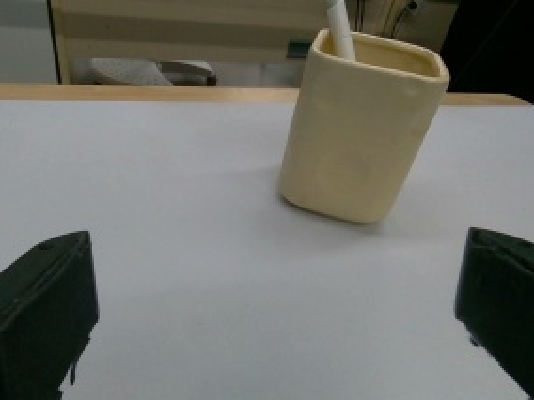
Check the length of the cup. Around 5.1 in, longest side.
For the white pen and the cup, whose distance to the camera is larger? The white pen is farther.
Confirm or deny: the cup is wider than 2 in. (Y/N) Y.
